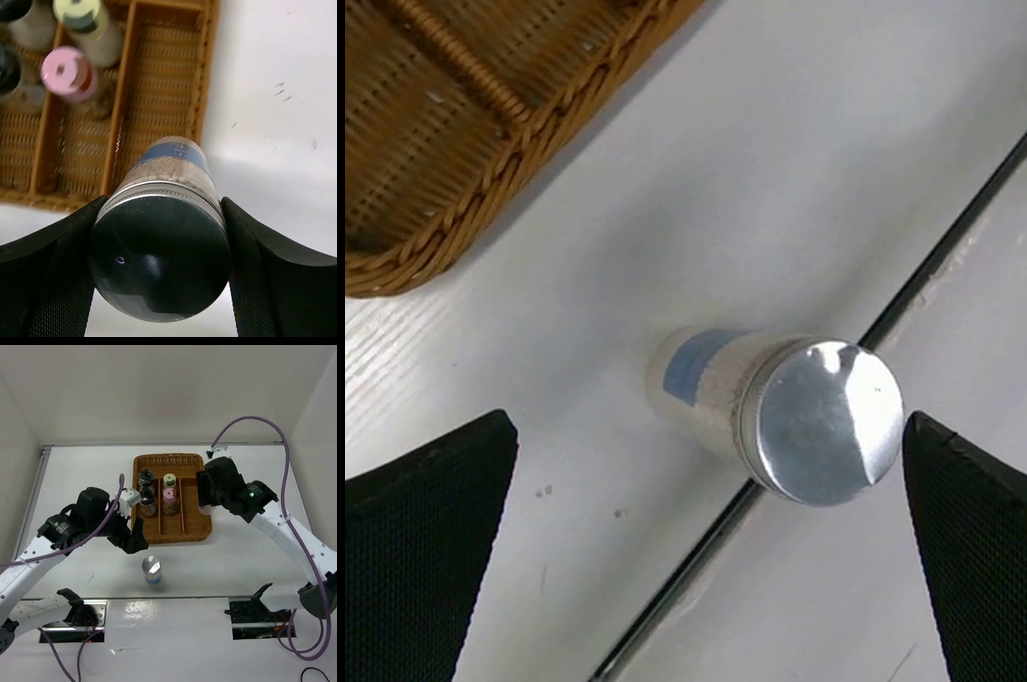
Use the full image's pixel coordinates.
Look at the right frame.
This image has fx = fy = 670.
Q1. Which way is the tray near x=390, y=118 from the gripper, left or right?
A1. Left.

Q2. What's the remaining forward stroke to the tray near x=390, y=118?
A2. 18.7 cm.

